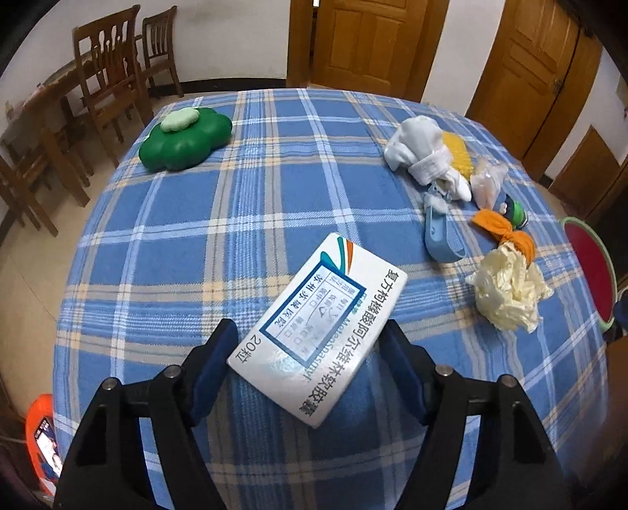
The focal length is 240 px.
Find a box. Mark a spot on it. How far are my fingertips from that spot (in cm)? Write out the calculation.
Where the fingertips would meet: pixel (310, 322), depth ≈ 13.1 cm
Box: pixel (302, 355), depth ≈ 9.8 cm
Ahead = object depth − fingertip depth = 9.8 − 13.1 = -3.3 cm
Right of the fingertips ≈ -0.4 cm
Down from the fingertips ≈ 0.6 cm
Straight-line distance = √(ahead² + right² + down²) = √((-3.3)² + (-0.4)² + 0.6²) = 3.4 cm
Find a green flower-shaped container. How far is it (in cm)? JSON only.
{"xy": [181, 149], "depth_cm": 16.8}
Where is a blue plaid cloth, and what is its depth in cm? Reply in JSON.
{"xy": [175, 254], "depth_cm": 14.1}
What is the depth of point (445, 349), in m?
0.120
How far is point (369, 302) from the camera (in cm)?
11.2
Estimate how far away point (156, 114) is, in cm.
136.1
